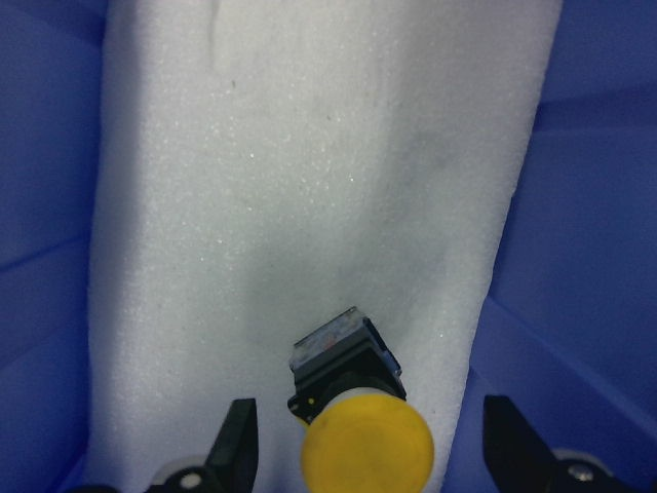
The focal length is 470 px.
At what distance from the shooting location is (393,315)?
0.203 m

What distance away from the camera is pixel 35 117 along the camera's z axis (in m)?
0.146

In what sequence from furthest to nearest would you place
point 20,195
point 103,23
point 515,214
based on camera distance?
1. point 515,214
2. point 103,23
3. point 20,195

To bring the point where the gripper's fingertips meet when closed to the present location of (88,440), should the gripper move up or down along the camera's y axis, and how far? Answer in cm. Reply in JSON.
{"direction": "down", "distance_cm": 2.8}

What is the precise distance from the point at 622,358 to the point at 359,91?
5.17 inches

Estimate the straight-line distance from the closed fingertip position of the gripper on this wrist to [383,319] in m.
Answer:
0.052

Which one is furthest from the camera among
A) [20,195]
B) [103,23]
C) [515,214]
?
[515,214]

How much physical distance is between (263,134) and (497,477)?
14.5 cm

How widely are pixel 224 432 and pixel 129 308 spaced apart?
0.086 meters

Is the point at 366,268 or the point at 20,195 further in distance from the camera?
the point at 366,268

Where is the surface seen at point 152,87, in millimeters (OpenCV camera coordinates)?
(-70, -61, 184)

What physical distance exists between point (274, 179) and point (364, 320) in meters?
0.068

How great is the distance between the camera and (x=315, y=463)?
13.6cm

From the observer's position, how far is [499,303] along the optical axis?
200 millimetres

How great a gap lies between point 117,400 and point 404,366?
0.123 meters

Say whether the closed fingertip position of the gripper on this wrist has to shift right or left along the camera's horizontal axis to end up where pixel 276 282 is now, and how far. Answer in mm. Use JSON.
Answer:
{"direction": "left", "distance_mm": 35}

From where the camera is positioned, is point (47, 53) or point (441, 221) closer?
point (47, 53)

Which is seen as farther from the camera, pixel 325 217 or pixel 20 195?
pixel 325 217

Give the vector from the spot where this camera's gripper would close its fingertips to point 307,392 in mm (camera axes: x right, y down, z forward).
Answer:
(-21, -7, 6)

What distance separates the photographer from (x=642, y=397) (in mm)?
127

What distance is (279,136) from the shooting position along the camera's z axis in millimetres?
191

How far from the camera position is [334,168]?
0.195 meters

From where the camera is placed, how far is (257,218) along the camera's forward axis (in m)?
0.195

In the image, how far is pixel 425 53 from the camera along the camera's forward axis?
0.627ft

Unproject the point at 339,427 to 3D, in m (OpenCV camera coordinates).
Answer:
(0.002, 0.052, 0.135)

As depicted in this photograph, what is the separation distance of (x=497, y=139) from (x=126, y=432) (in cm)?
20.0

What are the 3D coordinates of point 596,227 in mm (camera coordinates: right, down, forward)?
(86, -6, 155)
